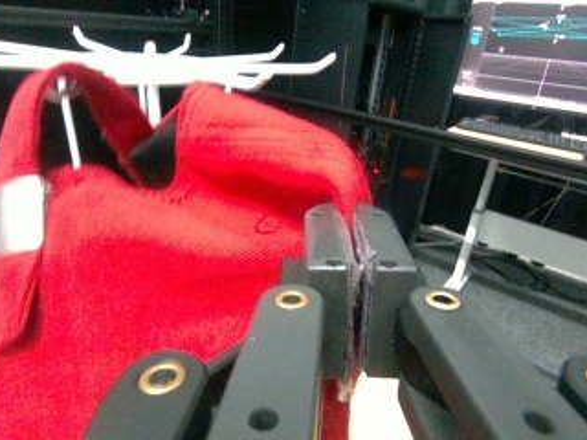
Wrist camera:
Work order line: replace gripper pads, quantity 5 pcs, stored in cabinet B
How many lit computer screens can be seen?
One.
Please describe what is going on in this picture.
A dark gripper with two jaws is at the edge of a piece of red fabric that hangs near a white rack with curved prongs. Behind it are dark equipment racks, and on the right there is a desk with a keyboard and a lit screen.
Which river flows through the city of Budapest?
The Danube flows through Budapest.
So is the point at column 164, row 275 further from the camera than 7.7 cm, would you say? Reply YES or NO.
YES
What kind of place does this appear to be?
It looks like an indoor workspace or lab with dark equipment racks and a computer desk.
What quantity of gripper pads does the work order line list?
The work order line lists 5 pcs of gripper pads.
I'm wondering how far the point at column 164, row 275 is from point column 520, row 65. Measure in cm. Leave out the unit.
161
Need to know the nearer one: point column 219, row 35 or point column 283, row 336.
point column 283, row 336
